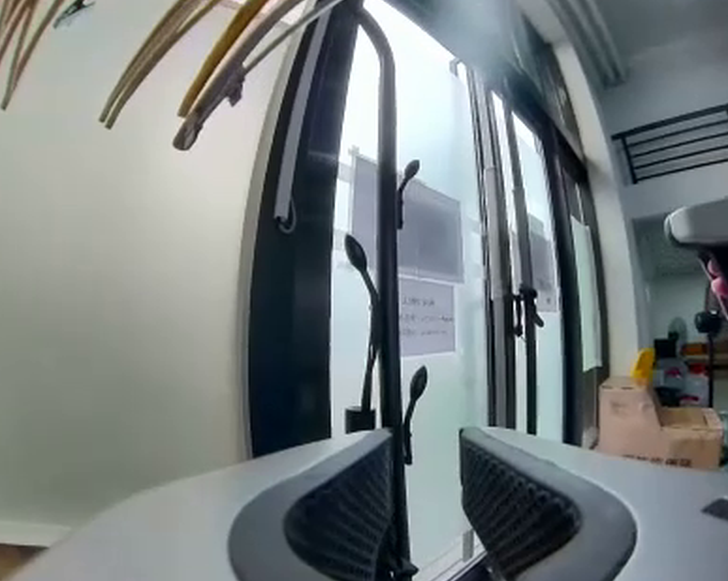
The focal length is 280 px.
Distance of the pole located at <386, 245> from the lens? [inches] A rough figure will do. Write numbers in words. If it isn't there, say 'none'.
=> Thirteen inches
